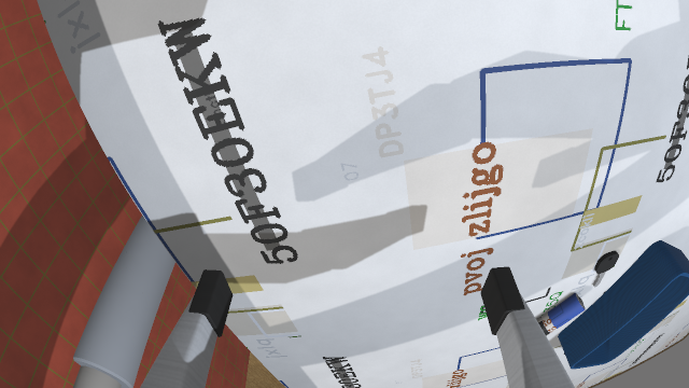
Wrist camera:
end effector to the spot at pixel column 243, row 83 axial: 5 cm
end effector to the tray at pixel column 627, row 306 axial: 3 cm
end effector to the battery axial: 5 cm
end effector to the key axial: 6 cm
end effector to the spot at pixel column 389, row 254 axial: 5 cm
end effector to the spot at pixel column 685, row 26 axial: 6 cm
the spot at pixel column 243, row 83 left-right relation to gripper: left
